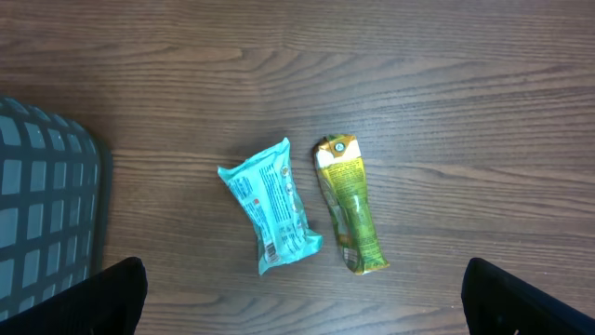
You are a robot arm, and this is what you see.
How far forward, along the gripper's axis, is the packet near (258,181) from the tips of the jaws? About 20.7 centimeters, forward only.
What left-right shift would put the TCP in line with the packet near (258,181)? 4.2 centimeters to the left.
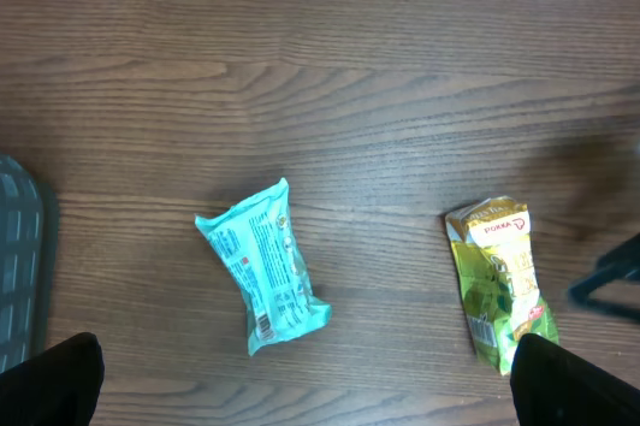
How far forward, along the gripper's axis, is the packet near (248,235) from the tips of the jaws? About 20.6 centimeters, forward only.
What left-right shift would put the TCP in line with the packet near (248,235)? 4.2 centimeters to the left.
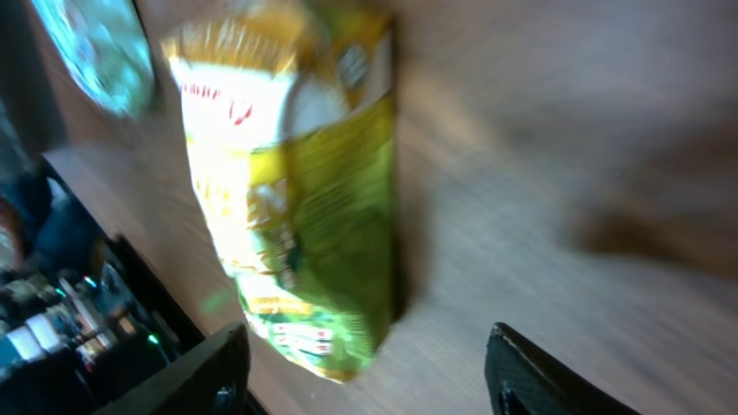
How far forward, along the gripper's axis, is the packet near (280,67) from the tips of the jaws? About 2.0 centimeters, forward only.
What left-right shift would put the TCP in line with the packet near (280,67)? 2.0 centimeters to the left.
